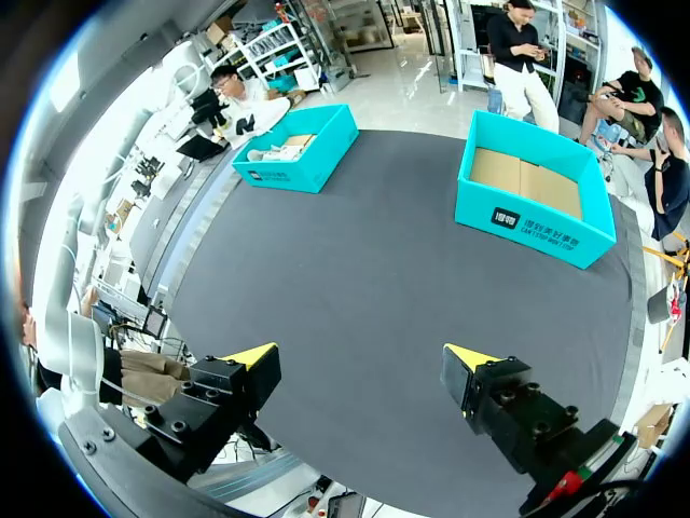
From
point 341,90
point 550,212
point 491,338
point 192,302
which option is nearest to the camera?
point 550,212

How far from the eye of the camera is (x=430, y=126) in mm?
1797

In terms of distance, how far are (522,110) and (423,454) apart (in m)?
1.768

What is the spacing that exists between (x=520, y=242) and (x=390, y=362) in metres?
0.383

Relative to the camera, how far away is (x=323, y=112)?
671 mm

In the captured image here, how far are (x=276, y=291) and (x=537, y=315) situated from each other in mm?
617

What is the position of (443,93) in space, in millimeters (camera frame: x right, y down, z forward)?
(971, -2048, 1994)

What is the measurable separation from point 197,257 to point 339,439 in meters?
0.822

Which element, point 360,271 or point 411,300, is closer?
point 411,300

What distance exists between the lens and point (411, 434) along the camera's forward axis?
343mm

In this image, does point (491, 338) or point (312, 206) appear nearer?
point (491, 338)

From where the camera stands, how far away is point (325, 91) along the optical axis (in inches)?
104.67

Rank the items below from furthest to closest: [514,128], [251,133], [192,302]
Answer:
[192,302] > [251,133] > [514,128]

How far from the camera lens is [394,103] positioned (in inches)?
83.09

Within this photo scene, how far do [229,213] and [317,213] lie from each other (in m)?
0.438

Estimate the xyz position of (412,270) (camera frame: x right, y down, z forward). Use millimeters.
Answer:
(107, 10, 475)

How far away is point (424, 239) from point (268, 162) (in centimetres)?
48.9

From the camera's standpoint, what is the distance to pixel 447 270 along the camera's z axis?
452 millimetres

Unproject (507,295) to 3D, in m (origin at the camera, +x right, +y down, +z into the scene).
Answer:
(0.297, 0.060, 0.393)

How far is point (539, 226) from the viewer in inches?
13.47

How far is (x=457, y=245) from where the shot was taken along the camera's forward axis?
46.6cm

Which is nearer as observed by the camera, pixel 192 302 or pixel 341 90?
pixel 192 302

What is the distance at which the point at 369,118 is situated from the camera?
2.085 metres
